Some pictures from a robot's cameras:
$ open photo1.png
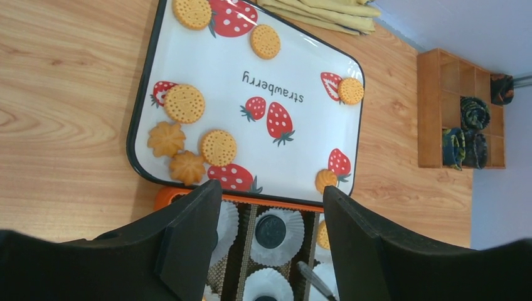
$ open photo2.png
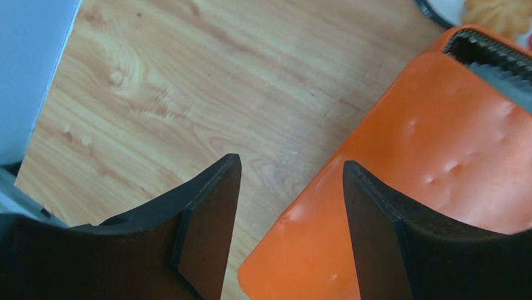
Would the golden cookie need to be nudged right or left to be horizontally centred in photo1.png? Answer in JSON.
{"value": "right"}
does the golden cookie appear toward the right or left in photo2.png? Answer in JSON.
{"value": "right"}
